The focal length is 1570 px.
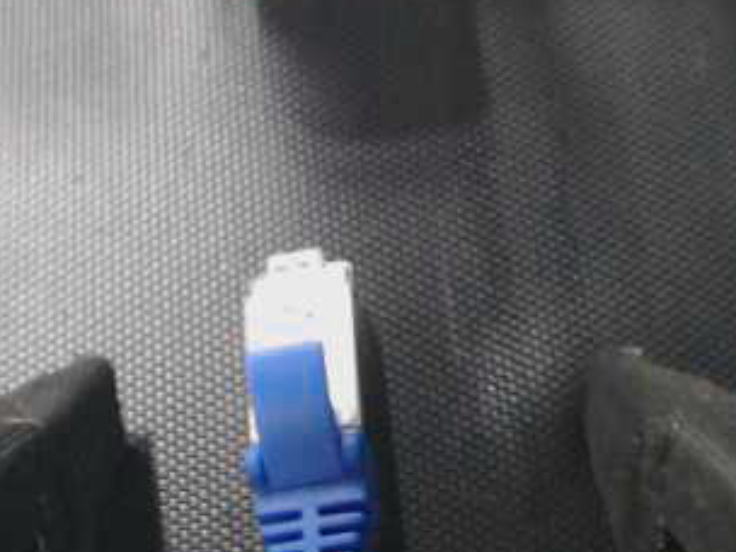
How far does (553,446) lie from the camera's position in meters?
0.143

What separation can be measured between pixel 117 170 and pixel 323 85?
0.072 ft

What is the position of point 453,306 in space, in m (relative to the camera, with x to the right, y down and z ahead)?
(0.008, 0.003, 0.148)

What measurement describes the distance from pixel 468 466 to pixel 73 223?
4.4 centimetres

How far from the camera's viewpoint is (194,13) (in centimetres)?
15.9

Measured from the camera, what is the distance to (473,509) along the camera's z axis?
0.141 m

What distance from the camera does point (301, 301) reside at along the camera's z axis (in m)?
0.134

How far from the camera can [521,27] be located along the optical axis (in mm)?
159

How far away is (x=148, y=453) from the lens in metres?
0.143

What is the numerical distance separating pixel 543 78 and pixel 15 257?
0.054m

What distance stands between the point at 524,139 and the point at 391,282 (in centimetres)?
2.0

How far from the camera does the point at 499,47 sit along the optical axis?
0.518ft

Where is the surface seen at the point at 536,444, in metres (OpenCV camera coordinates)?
(0.015, 0.015, 0.143)

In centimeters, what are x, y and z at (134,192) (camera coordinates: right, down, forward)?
(-2.3, -0.8, 15.2)

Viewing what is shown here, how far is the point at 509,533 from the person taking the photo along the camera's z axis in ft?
0.459

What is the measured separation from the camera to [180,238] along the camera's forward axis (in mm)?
151

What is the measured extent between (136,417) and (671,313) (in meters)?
0.051

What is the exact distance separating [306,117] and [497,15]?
2.2 centimetres
